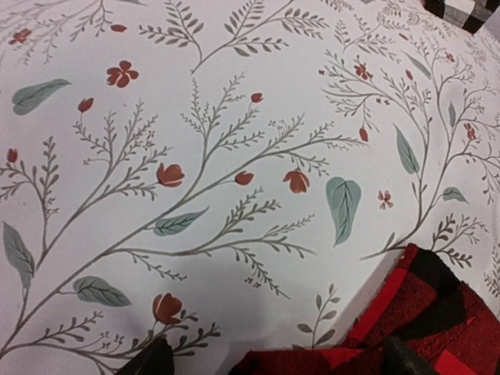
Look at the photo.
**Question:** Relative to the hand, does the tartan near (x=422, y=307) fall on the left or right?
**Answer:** right

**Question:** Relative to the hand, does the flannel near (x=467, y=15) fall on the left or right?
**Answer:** right

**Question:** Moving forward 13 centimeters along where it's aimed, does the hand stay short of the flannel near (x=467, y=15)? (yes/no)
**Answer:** yes

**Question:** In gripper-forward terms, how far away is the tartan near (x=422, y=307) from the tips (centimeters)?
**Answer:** 1.9 centimeters

